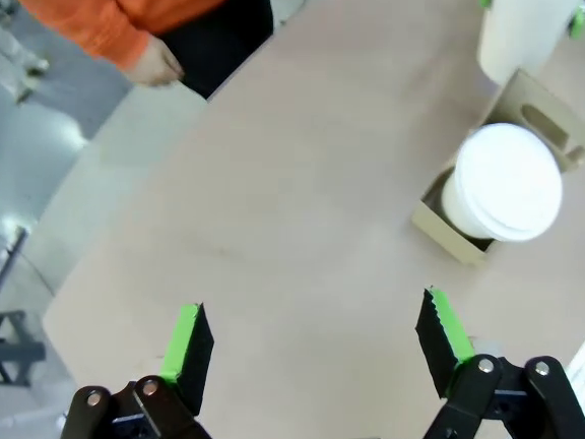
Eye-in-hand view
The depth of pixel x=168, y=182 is 0.496 meters.
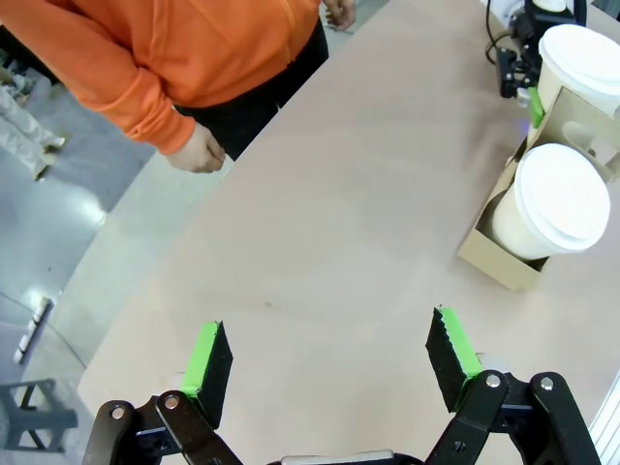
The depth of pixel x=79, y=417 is 1.381 meters.
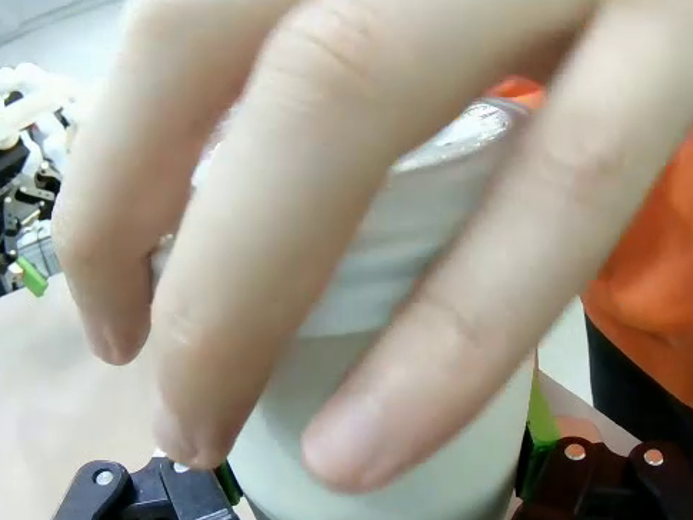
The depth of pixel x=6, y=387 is 0.459 meters.
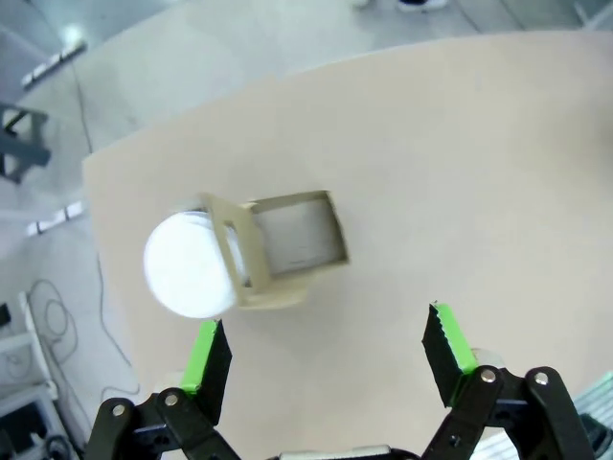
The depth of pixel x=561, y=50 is 0.426 meters.
